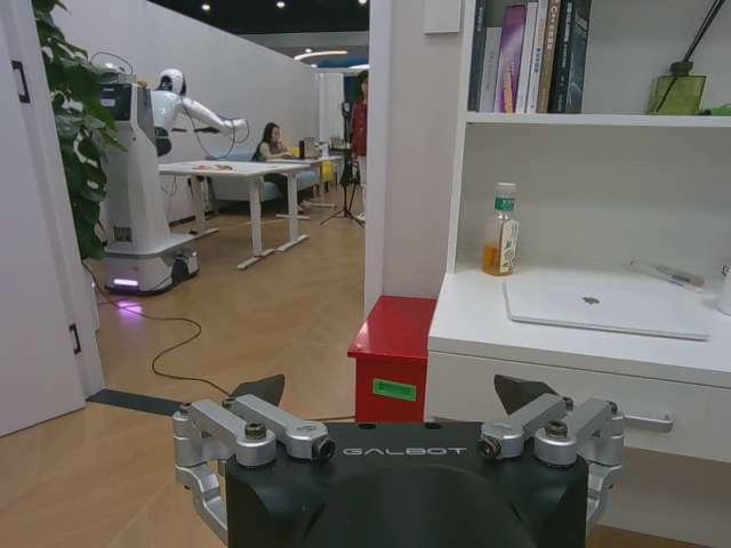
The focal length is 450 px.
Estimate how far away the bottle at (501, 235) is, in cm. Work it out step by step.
Real span ≈ 20.2 cm
Edge pixels: (497, 275), (507, 182)
Apparent span = √((507 - 497)² + (275 - 182)²) = 94 px
Distance from the camera = focal length × real span / apparent span = 450 × 20.2 / 94 = 96.7 cm
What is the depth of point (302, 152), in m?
5.126
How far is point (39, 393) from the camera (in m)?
1.624
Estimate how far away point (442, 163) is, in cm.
117.9
